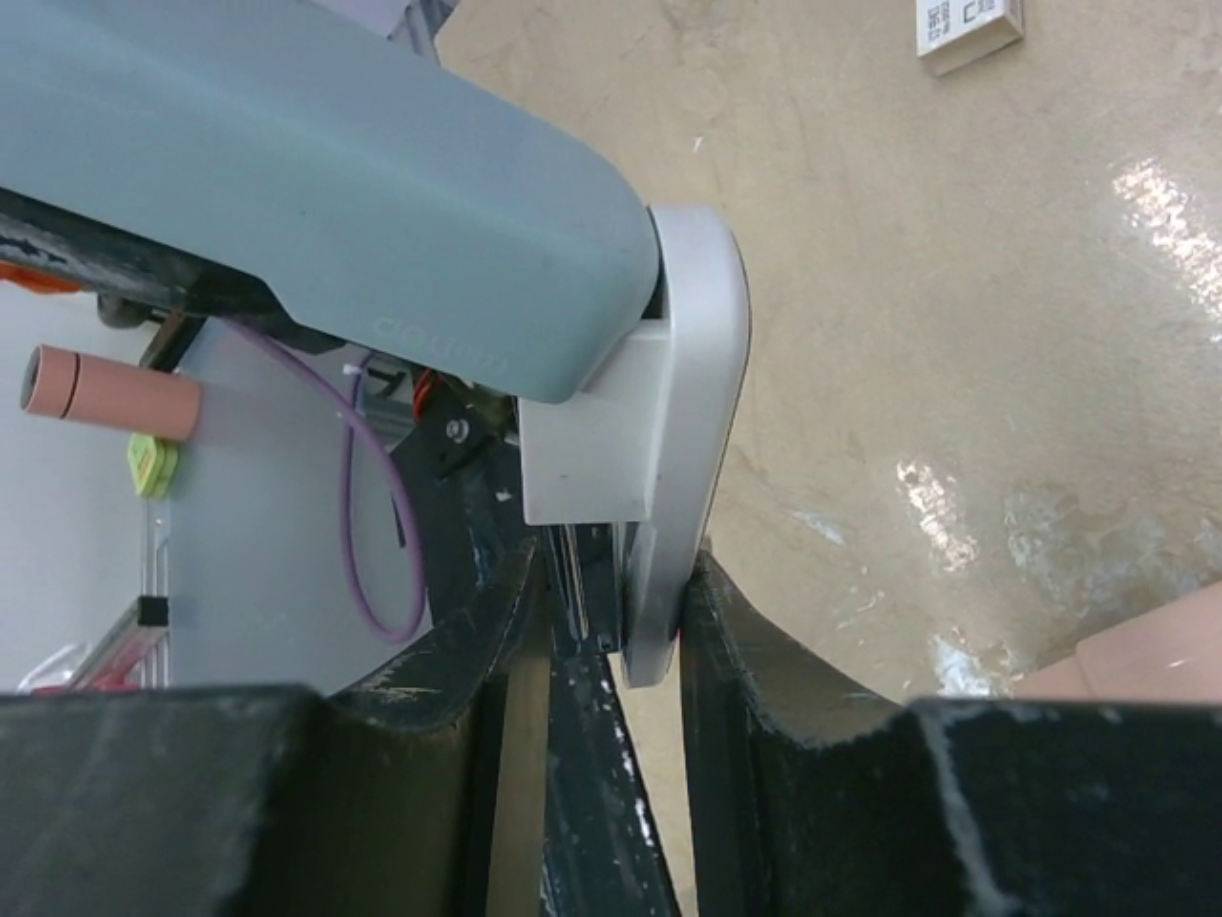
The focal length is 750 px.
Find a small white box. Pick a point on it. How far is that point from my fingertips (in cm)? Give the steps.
Where the fingertips would meet: at (619, 560), depth ≈ 14.9 cm
Small white box: at (957, 29), depth ≈ 25.5 cm
Ahead = object depth − fingertip depth = 25.5 − 14.9 = 10.6 cm
Right of the fingertips ≈ 11.5 cm
Down from the fingertips ≈ -16.9 cm
Distance = √(ahead² + right² + down²) = √(10.6² + 11.5² + (-16.9)²) = 23.0 cm
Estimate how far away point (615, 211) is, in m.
0.087
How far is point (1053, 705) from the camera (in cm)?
3.4
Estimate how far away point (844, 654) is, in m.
0.263
